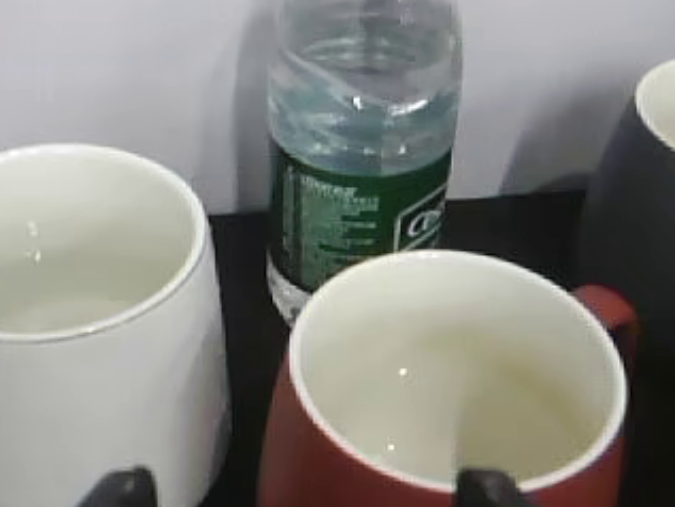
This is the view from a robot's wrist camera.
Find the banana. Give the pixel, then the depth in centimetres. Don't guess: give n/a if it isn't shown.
n/a

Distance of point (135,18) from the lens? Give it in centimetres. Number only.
34.1

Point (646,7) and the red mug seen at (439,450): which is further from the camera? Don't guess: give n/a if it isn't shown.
point (646,7)

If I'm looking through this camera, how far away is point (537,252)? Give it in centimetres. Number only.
38.5

